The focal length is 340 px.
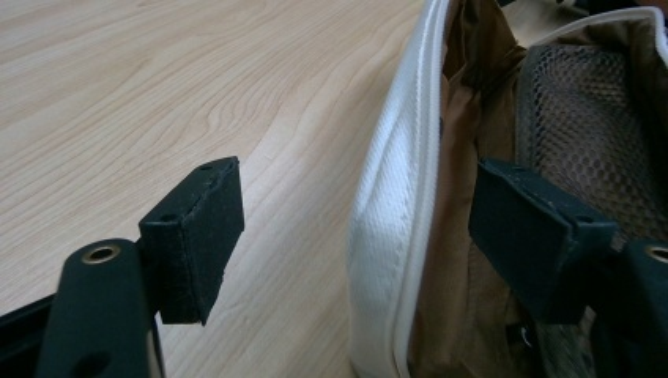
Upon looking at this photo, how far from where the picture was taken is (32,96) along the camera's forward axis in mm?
203

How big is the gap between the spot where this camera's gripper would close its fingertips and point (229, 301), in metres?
0.086

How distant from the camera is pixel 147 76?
0.743 ft

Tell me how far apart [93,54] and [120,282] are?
239 millimetres

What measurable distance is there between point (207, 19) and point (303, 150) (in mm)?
156

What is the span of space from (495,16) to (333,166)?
13.5cm

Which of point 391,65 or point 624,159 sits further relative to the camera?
point 391,65

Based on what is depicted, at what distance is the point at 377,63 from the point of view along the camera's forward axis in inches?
10.61

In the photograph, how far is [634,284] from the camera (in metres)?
0.060

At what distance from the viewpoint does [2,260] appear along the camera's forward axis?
0.486ft

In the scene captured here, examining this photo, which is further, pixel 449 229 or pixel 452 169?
pixel 452 169

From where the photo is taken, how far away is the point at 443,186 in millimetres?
191

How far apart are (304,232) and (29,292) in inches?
4.70

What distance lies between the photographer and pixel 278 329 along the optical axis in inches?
5.76

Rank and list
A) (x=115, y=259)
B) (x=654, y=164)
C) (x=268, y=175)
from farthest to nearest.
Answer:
1. (x=268, y=175)
2. (x=654, y=164)
3. (x=115, y=259)

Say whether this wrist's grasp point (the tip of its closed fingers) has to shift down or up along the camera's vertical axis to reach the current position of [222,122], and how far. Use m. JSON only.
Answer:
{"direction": "up", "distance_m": 0.037}

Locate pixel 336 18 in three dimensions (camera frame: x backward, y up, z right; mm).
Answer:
(-302, 152, 2)

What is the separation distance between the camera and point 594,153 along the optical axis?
14.2 centimetres

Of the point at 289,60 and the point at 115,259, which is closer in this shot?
the point at 115,259

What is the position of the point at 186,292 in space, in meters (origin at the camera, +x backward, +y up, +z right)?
(-0.076, -0.023, -0.033)

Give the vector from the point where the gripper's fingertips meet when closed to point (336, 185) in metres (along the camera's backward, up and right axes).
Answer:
(-0.088, -0.002, -0.003)

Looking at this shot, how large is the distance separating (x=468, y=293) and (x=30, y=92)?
0.889ft

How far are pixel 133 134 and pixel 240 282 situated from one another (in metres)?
0.112

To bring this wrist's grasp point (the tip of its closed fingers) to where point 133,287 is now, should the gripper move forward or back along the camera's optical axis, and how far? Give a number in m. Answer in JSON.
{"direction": "back", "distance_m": 0.048}

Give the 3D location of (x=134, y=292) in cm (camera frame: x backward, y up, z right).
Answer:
(-5.9, -1.8, -3.5)

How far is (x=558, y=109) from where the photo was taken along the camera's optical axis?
0.165m

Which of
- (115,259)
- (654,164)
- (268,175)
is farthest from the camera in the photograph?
(268,175)
